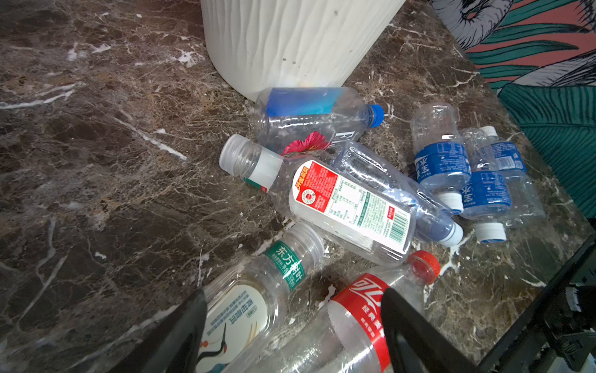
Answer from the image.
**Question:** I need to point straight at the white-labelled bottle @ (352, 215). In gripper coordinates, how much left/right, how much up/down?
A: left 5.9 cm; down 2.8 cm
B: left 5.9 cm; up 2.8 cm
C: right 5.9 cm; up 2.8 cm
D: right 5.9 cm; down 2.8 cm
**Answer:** D

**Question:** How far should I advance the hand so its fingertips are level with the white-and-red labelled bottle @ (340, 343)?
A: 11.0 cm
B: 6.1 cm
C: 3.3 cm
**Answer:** C

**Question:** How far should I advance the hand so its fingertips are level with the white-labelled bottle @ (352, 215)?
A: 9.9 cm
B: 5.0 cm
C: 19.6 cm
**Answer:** A

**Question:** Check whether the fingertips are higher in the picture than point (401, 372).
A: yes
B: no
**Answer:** A

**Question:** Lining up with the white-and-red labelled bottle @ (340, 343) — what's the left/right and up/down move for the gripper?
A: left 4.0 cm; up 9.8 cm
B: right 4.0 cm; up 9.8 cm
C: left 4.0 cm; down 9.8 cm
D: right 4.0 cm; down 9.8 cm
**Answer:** D

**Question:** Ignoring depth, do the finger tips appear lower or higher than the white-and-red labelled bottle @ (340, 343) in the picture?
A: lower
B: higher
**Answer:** B

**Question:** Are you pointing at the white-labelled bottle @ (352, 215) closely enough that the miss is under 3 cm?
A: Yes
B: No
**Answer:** B

